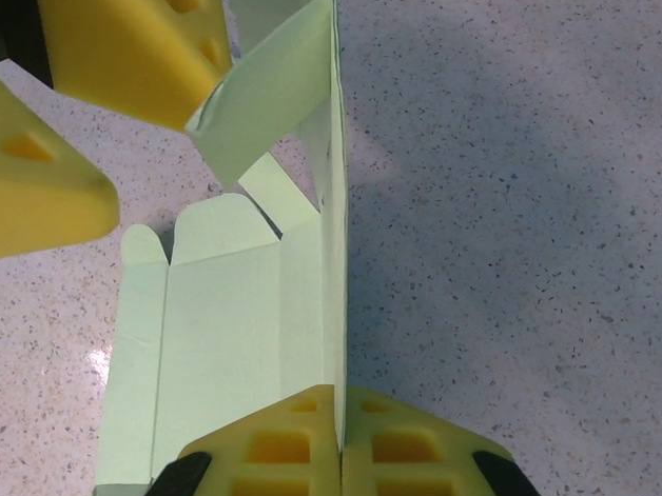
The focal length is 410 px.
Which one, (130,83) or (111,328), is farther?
(111,328)

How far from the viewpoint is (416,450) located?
7.2cm

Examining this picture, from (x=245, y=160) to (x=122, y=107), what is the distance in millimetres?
41

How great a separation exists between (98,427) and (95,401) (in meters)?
0.017

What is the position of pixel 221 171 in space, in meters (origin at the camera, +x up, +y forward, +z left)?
(0.018, 0.098, 0.026)

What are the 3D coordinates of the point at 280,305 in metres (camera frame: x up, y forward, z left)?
(-0.038, 0.272, 0.033)

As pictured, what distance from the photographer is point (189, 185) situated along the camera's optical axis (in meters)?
0.319

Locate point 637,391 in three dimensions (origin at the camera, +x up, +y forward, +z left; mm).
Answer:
(-85, 238, -181)

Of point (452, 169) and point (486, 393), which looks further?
point (452, 169)

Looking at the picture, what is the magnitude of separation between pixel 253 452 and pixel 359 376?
0.201 metres

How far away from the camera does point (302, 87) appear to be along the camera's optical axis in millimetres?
98

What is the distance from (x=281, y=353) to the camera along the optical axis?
26.3 cm

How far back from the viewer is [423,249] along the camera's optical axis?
280 millimetres

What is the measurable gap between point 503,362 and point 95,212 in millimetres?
247

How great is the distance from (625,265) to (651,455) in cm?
11.1

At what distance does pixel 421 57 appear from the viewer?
324 mm

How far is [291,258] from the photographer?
11.00 inches

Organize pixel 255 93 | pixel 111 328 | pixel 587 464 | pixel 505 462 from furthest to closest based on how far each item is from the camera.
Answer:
pixel 111 328, pixel 587 464, pixel 255 93, pixel 505 462

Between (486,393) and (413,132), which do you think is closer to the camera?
(486,393)

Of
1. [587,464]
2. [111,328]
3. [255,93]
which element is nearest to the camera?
[255,93]

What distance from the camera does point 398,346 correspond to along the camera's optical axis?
0.264 m

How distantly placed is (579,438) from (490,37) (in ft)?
0.951

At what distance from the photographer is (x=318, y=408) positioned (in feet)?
0.261
